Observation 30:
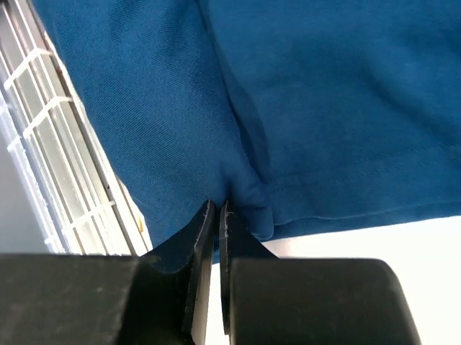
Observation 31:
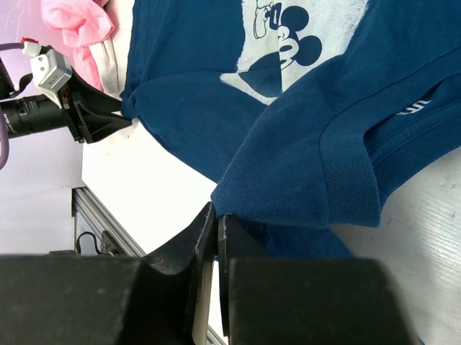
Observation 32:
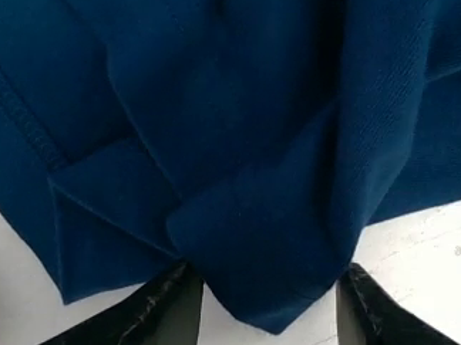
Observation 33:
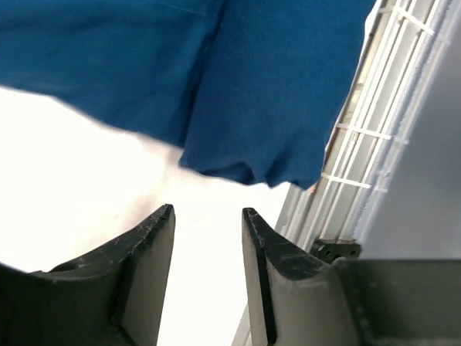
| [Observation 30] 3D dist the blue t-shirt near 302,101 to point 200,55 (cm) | 6 |
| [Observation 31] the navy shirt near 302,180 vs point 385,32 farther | point 385,32 |
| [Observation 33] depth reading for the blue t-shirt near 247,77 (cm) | 15 |
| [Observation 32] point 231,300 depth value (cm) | 14 |
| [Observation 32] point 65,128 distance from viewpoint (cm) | 15 |
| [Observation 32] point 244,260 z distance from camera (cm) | 13 |
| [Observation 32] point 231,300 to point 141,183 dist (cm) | 4 |
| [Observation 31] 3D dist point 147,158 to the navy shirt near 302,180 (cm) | 43 |
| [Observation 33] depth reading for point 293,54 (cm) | 16 |
